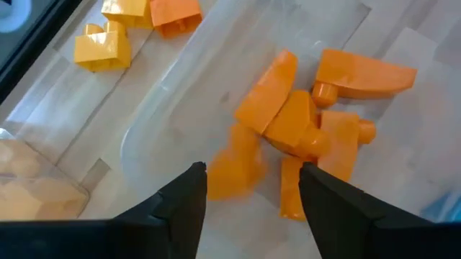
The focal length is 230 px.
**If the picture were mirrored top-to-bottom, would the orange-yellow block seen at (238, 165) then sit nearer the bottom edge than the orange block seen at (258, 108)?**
no

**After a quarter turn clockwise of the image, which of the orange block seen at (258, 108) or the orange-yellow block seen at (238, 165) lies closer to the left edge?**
the orange-yellow block

